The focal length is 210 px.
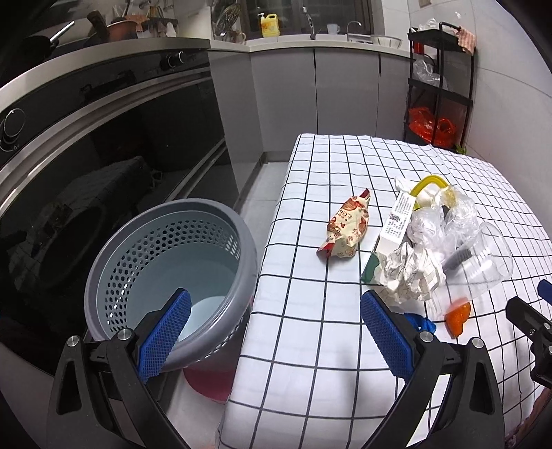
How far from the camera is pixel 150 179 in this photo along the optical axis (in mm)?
418

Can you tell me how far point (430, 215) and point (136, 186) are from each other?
521 mm

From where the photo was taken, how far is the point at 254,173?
1187 millimetres

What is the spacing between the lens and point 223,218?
303 mm

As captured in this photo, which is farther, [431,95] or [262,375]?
[431,95]

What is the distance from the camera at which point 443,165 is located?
38.2 centimetres

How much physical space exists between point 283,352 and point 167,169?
0.493 meters

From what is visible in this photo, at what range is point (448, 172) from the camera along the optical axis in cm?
36.0

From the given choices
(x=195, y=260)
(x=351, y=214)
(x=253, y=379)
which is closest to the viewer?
(x=253, y=379)

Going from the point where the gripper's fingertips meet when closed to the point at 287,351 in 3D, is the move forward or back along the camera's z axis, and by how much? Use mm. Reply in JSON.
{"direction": "forward", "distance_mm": 42}

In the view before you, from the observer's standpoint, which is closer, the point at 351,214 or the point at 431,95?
the point at 351,214

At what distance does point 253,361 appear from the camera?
0.550ft

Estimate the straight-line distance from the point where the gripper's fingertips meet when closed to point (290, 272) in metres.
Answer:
0.108

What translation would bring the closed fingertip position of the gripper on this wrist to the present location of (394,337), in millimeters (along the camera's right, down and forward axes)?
(48, 9, -62)

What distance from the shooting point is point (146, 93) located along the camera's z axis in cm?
34.0

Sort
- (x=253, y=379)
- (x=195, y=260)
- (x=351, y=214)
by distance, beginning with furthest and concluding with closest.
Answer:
(x=195, y=260), (x=351, y=214), (x=253, y=379)

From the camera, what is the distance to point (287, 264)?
24.6 cm

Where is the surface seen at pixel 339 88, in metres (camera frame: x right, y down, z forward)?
(0.349, -0.786, 0.944)

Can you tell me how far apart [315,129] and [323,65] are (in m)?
0.405

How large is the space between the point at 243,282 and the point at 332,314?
0.097 m

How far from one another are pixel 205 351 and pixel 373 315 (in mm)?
156

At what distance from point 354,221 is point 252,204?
2.825 feet

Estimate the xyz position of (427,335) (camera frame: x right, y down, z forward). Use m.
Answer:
(0.060, 0.042, 0.060)

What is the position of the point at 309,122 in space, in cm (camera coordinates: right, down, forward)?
(19.9, -64.5, 112.8)

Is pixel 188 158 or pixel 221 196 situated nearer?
pixel 188 158

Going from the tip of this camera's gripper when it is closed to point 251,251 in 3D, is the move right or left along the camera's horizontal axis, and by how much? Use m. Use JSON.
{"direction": "left", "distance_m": 0.029}

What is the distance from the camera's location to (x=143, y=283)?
33.6 cm
